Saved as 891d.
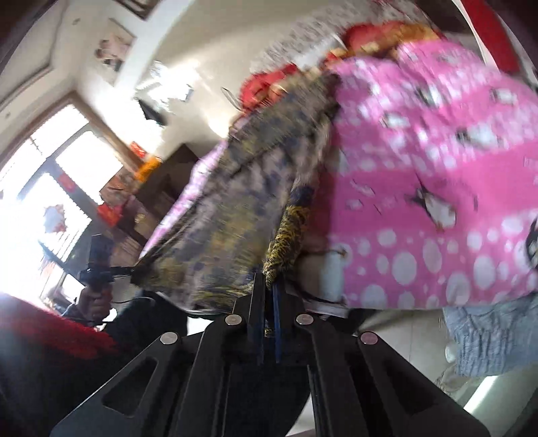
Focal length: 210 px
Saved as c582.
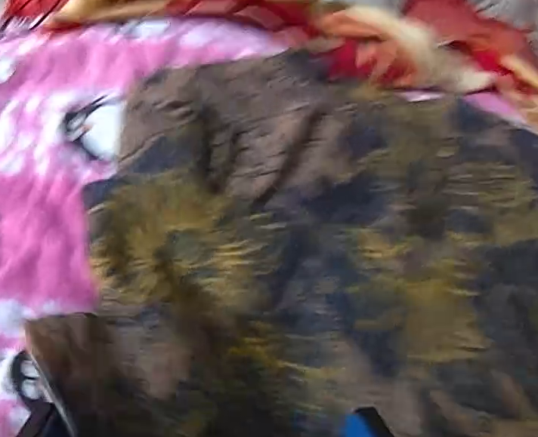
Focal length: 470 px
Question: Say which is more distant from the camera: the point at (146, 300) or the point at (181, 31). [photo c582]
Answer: The point at (181, 31)

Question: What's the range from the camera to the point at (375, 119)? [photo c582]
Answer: About 10.8 inches

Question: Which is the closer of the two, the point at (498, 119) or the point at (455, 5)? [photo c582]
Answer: The point at (498, 119)

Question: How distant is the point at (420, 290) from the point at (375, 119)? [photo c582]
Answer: About 4.4 inches

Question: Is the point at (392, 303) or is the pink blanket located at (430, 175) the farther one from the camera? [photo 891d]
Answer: The pink blanket located at (430, 175)

